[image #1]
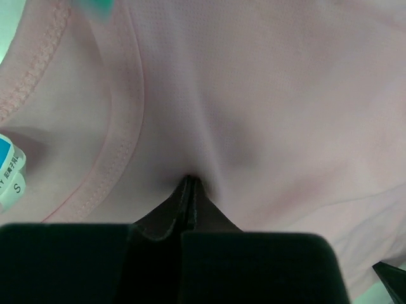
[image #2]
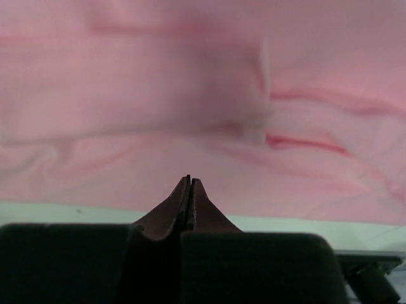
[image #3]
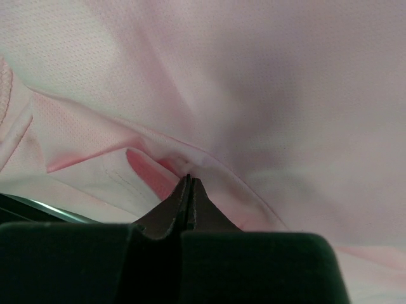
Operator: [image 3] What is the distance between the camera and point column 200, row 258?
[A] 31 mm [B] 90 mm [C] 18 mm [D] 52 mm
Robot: A
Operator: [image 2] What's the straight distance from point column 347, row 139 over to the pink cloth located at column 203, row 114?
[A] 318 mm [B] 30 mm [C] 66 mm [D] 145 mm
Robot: D
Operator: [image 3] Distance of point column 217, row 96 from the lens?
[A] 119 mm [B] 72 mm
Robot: A
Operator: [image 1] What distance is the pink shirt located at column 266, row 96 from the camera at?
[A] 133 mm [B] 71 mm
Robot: A
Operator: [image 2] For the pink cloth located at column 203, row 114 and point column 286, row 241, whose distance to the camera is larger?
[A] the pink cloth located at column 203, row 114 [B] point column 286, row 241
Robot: A
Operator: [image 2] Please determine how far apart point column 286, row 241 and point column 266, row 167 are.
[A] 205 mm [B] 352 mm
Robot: A
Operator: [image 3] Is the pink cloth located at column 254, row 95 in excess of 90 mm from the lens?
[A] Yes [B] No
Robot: A
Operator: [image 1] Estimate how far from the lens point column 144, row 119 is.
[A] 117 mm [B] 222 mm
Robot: A
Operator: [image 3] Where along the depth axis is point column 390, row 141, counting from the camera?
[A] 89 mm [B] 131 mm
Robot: B
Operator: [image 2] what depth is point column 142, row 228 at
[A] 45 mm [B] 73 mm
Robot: B
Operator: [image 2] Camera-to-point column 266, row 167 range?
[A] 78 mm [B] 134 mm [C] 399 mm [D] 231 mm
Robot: D
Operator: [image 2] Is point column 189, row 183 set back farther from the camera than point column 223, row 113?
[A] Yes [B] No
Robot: B
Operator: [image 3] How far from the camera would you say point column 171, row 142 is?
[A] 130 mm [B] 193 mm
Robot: A
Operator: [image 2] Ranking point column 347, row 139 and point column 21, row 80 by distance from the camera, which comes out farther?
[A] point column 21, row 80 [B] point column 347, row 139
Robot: B
